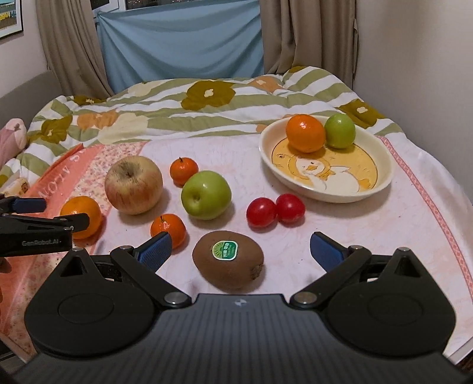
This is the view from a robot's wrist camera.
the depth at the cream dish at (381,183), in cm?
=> 23.4 centimetres.
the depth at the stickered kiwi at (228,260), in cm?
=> 16.8 centimetres.
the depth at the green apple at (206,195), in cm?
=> 22.1 centimetres.
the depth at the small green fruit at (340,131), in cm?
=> 30.6 centimetres.
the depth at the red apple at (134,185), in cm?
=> 22.1 centimetres.
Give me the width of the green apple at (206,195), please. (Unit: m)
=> 0.053 metres.
